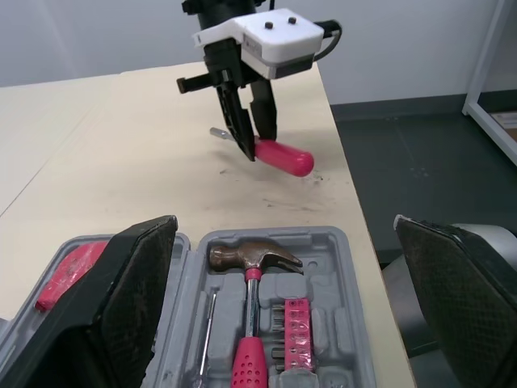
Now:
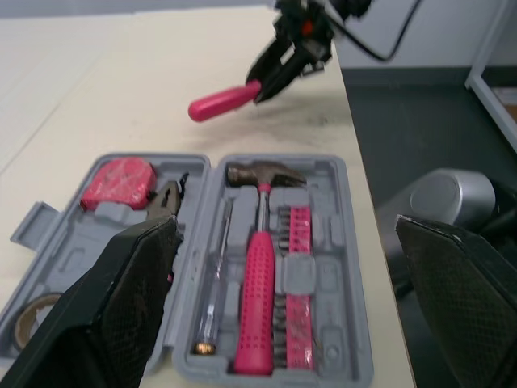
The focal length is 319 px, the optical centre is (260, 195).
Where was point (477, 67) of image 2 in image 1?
[472, 94]
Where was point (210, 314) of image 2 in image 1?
out of view
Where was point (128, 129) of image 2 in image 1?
[104, 203]
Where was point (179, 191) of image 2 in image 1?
hidden
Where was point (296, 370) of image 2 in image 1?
out of view
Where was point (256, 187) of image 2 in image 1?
[243, 273]
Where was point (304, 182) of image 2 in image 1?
[299, 264]
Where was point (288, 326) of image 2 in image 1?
out of view
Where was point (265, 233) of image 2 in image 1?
[254, 337]
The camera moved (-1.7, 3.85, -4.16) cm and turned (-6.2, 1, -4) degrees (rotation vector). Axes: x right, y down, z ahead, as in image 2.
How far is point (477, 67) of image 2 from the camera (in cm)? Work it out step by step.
Match in image 1: (472, 94)
Lens distortion: small
Corrected for the turn = (472, 94) rotated by (6.2, -1, 4) degrees = (480, 72)
Parallax in y = 72 - 67 = 5 px, too small to triangulate
Depth by eye: about 143.0 cm
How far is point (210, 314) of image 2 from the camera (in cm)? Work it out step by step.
Match in image 1: out of view, so can't triangulate
Depth by eye: about 21.6 cm
